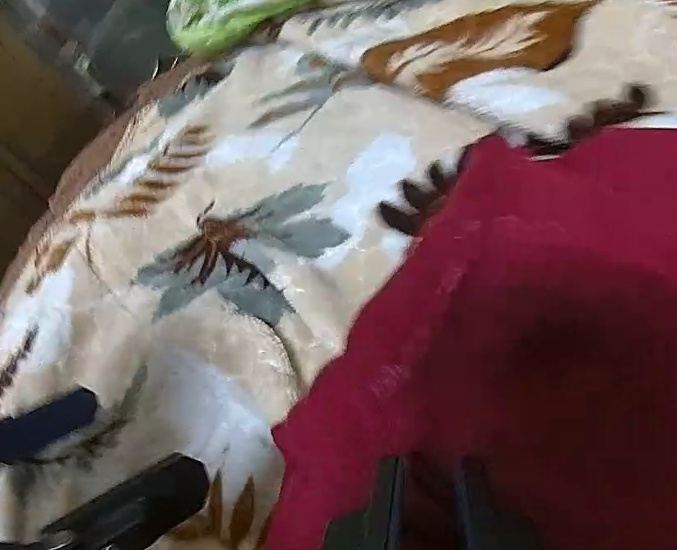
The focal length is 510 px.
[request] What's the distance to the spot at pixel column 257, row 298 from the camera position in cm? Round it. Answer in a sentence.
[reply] In camera coordinates, the spot at pixel column 257, row 298 has a depth of 25 centimeters.
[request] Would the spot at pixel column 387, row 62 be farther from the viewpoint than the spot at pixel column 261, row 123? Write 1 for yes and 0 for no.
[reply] 0
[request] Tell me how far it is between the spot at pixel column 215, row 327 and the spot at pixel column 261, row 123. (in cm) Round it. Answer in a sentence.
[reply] The vector from the spot at pixel column 215, row 327 to the spot at pixel column 261, row 123 has a length of 22 centimeters.
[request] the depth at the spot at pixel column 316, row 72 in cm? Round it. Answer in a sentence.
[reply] Measured from the camera, the spot at pixel column 316, row 72 is 40 centimeters away.
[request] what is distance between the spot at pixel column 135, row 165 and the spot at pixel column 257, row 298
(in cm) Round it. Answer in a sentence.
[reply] In the real scene, the spot at pixel column 135, row 165 and the spot at pixel column 257, row 298 are separated by 36 centimeters, point to point.
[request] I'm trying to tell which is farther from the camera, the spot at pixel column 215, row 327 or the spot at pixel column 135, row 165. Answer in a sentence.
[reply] Measured from the camera, the farther of the spot at pixel column 215, row 327 and the spot at pixel column 135, row 165 is the spot at pixel column 135, row 165.
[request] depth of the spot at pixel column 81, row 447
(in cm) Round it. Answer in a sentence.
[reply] The estimated depth of the spot at pixel column 81, row 447 from the camera is 26 centimeters.
